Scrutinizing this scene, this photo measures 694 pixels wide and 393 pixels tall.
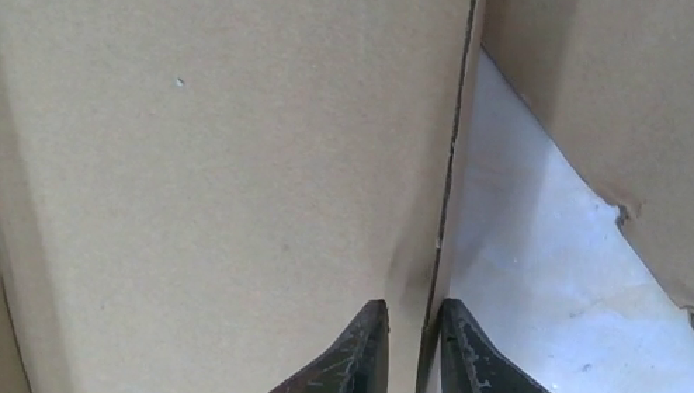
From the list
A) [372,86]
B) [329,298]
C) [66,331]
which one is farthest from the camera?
[66,331]

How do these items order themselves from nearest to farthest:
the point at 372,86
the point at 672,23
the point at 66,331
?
the point at 672,23
the point at 372,86
the point at 66,331

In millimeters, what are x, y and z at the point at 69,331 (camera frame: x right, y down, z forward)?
(-85, 42, 198)

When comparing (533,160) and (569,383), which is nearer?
(533,160)

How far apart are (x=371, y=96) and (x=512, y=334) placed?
72 millimetres

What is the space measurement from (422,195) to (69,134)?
93mm

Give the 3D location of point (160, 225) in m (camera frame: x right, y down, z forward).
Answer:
(-0.049, 0.008, 0.172)

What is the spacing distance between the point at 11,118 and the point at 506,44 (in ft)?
0.421

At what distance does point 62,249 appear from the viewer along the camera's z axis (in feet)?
0.607

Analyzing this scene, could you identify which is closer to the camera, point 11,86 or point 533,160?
point 533,160

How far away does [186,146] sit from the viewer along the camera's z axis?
0.160 m

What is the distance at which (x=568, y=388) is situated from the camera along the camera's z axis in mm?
156

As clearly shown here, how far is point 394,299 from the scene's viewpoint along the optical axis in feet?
0.528

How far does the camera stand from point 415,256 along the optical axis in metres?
0.154

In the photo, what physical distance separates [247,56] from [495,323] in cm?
9.0

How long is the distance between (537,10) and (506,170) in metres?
0.036

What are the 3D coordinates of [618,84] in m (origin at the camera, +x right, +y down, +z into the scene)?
(0.058, -0.024, 0.123)

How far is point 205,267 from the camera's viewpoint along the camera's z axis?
6.83 inches

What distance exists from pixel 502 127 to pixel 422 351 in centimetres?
6.5

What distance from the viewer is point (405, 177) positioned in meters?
0.146

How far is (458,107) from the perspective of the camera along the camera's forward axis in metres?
0.136

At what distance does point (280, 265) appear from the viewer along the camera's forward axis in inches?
6.55

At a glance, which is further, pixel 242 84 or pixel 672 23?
pixel 242 84
